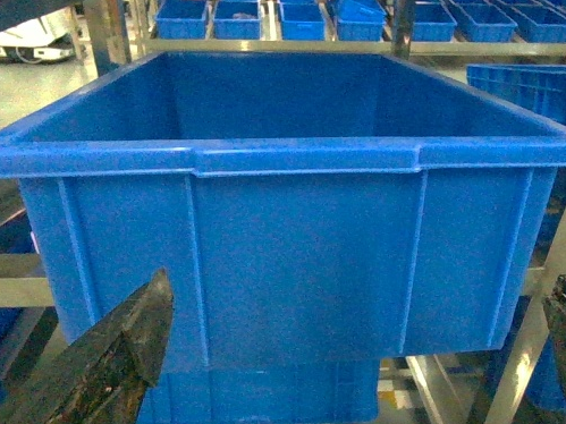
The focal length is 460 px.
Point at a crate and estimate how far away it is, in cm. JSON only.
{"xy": [340, 208], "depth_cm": 26.9}
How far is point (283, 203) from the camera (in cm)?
26.4
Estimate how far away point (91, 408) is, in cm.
7.2
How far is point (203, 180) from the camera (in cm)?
25.2
